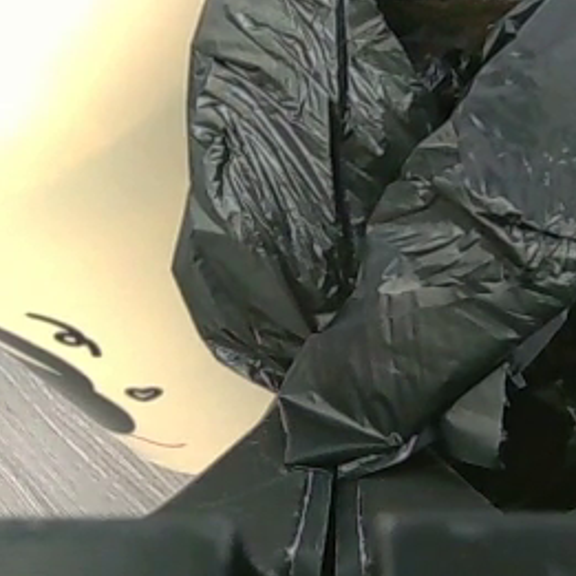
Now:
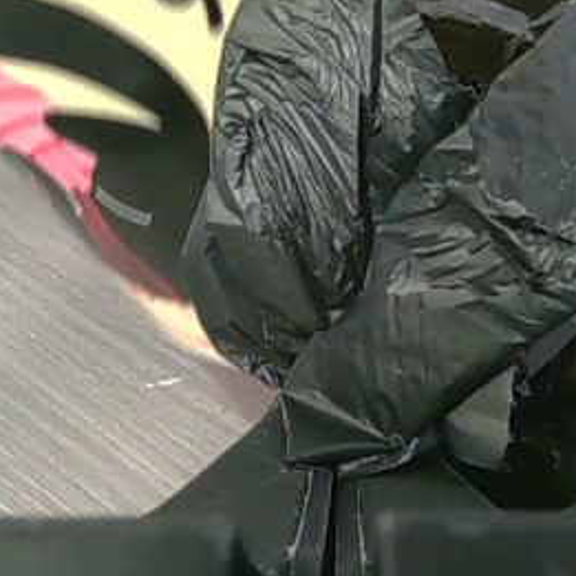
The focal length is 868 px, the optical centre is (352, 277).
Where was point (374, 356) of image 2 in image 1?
moved
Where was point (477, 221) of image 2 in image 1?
moved
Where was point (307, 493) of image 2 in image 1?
on the gripper
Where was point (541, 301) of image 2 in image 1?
moved
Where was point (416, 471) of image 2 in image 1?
on the gripper
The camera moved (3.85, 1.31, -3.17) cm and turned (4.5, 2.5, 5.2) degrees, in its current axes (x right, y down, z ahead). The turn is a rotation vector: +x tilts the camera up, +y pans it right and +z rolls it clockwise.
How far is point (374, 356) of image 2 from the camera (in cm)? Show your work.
Same point in image 1: it moved, so can't triangulate
Estimated depth ≈ 9.6 cm
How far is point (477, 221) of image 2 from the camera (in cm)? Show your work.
Same point in image 1: it moved, so can't triangulate
Estimated depth ≈ 9.8 cm
